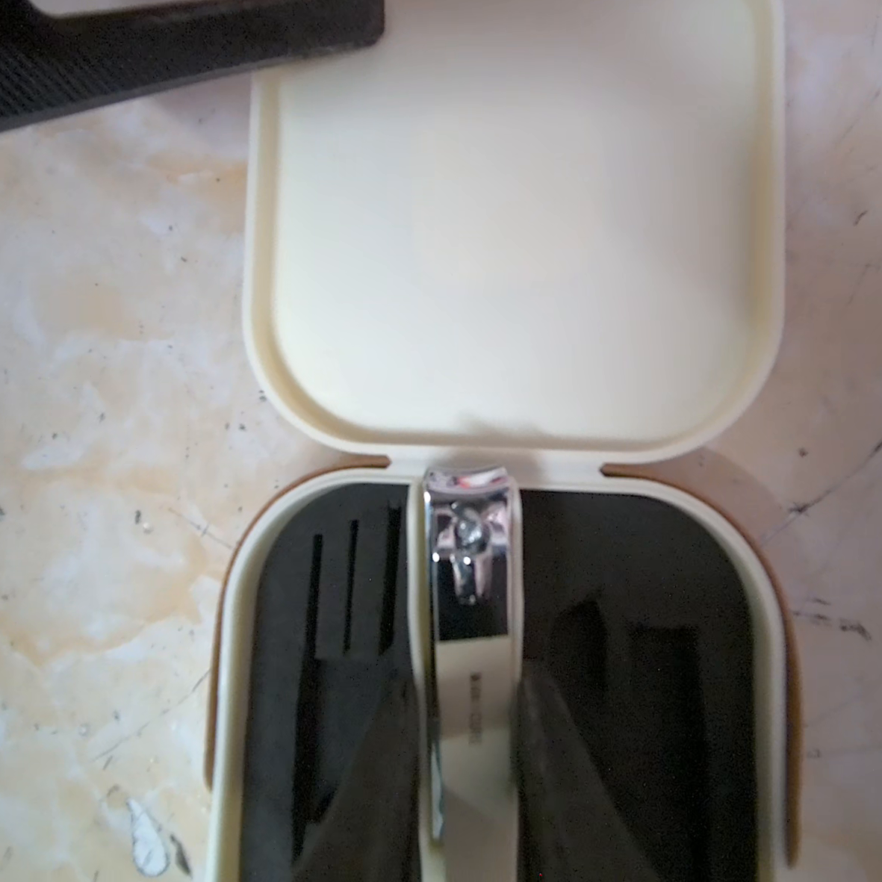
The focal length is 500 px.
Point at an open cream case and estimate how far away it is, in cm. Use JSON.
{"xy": [231, 684], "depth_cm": 11.1}
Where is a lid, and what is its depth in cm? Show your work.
Pixel: (517, 218)
Edges: (246, 224), (783, 224)
Span in pixels = 783 - 246 = 537 px
Real span ~ 11.9 cm
Depth = focal length * real span / span in pixels = 500 * 11.9 / 537 = 11.1 cm
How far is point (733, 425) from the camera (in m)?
0.111
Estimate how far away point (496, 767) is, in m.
0.085
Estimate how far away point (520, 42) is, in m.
0.112
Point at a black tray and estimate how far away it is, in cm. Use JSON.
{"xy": [672, 567], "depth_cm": 10.3}
